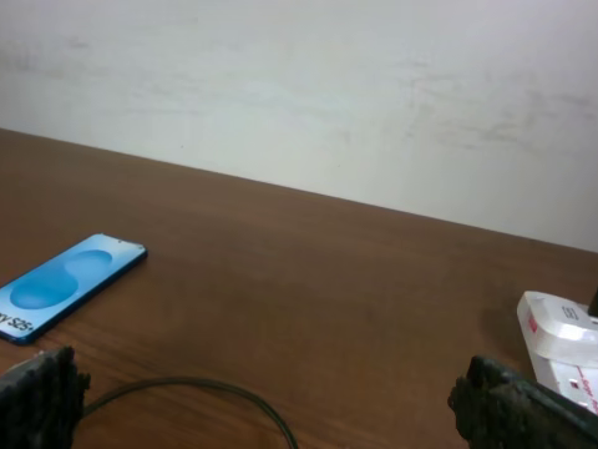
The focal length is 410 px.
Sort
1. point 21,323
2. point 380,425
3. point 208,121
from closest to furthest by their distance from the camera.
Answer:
point 380,425 → point 21,323 → point 208,121

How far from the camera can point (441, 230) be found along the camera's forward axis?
0.583m

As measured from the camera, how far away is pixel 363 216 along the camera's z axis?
590mm

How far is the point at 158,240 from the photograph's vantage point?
46.7 centimetres

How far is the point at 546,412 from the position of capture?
2.74 inches

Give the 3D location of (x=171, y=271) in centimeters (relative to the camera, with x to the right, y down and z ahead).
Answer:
(-13.4, 4.9, 41.5)

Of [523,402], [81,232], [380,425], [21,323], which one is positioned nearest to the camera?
[523,402]

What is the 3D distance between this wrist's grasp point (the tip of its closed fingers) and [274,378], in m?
0.233

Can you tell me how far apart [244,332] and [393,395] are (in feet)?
0.427

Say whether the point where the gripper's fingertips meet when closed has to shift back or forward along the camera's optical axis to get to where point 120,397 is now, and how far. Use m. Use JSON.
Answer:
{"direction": "forward", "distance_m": 0.182}

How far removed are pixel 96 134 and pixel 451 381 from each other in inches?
26.65

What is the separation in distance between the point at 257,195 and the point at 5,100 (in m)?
0.534

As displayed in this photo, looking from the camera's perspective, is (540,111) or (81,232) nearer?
(81,232)

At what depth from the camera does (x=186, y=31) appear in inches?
23.13

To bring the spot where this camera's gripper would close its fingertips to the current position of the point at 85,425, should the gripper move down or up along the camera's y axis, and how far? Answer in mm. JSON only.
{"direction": "down", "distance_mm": 97}

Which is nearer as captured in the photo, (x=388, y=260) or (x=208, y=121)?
(x=388, y=260)

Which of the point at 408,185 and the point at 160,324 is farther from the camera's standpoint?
the point at 408,185

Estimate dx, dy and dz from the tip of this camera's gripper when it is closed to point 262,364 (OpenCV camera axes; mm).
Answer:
(-24, 77, 226)

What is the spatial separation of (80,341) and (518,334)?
0.396m

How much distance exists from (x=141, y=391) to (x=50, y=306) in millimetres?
125

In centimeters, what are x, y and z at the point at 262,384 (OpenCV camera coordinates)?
(-2.8, 12.1, 30.5)

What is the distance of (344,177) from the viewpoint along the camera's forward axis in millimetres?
624

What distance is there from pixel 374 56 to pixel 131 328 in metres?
0.445

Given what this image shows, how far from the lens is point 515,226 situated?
1.943 ft

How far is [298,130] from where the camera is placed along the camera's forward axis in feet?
2.004

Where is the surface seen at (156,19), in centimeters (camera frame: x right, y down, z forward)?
(-21.4, -30.8, 59.0)

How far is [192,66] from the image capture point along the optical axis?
23.92 inches
